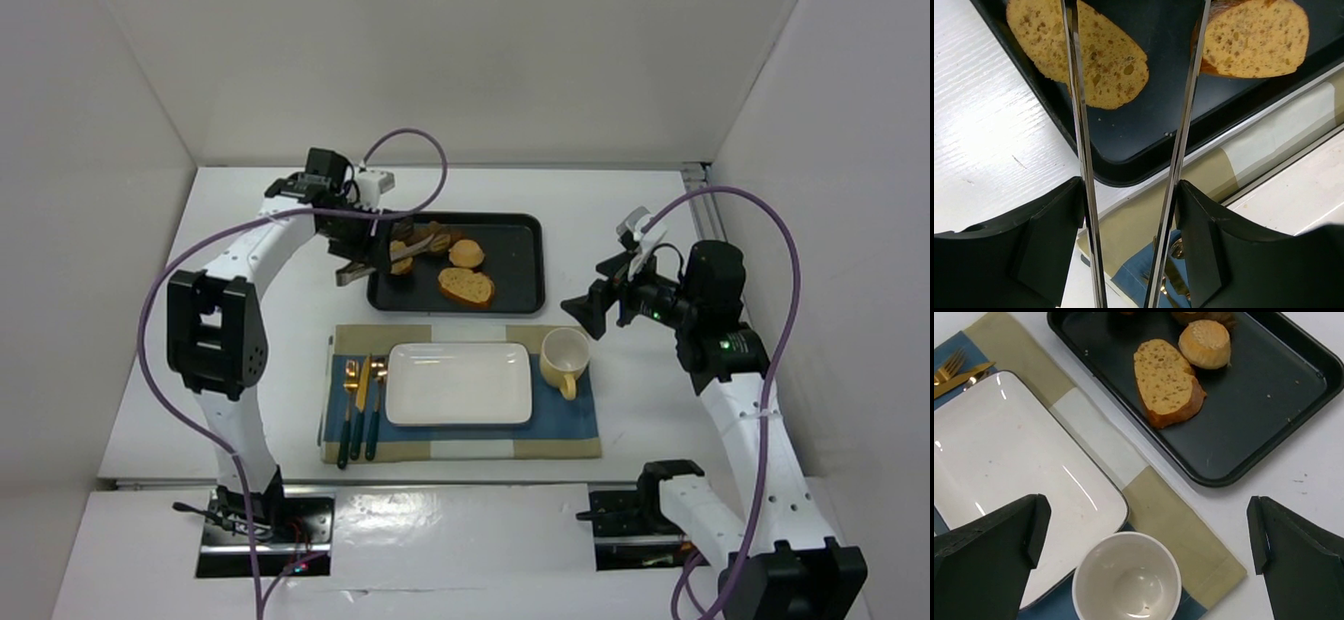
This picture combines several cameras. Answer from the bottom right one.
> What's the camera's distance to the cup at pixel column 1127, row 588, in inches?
Somewhere near 14.0 inches.
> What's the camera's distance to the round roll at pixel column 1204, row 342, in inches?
Somewhere near 17.0 inches.
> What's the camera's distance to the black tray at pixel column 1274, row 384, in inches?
Somewhere near 17.9 inches.
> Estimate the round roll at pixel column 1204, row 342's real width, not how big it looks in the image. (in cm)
Best guess: 6.3 centimeters.
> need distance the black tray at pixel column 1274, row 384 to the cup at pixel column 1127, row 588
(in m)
0.293 meters
